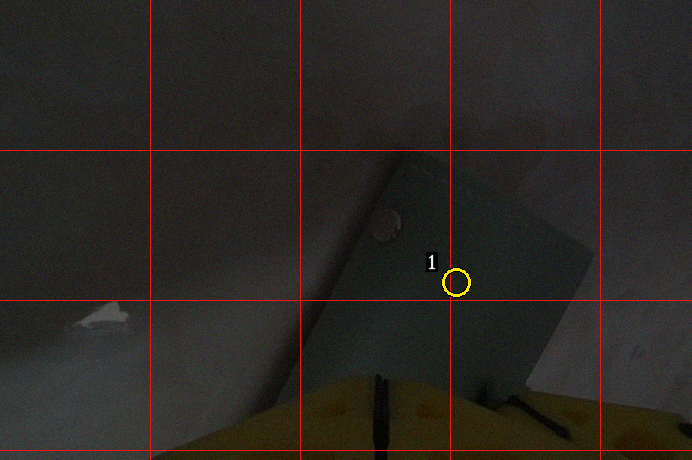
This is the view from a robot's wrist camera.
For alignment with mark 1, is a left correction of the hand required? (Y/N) N.
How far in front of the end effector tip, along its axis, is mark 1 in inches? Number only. 1.3
